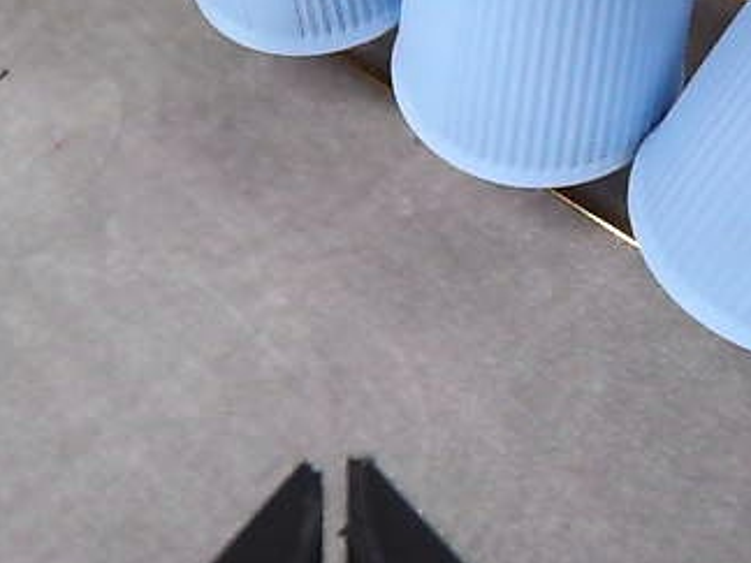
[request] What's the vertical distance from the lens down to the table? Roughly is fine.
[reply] The lens's height over the table is 29 centimeters.
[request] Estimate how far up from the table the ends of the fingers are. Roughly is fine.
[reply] The fingertips are 17 centimeters off the table.
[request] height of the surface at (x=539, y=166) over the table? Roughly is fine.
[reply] The surface at (x=539, y=166) is 5 centimeters above the table.
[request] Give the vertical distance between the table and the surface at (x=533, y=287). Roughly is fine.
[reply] The surface at (x=533, y=287) is 0 centimeters above the table.
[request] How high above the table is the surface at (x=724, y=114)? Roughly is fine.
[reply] Relative to the table, the height of the surface at (x=724, y=114) is 10 centimeters.
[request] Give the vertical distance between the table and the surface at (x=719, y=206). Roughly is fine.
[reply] Measured up from the table, the surface at (x=719, y=206) is at 8 centimeters.
